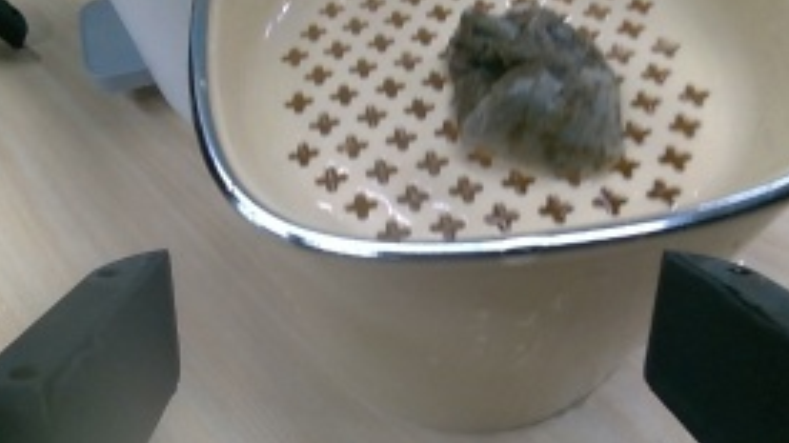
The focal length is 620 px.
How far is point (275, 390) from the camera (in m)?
0.234
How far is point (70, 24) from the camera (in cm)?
37.0
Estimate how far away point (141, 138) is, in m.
0.312
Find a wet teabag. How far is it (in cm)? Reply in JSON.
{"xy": [533, 75], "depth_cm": 14.6}
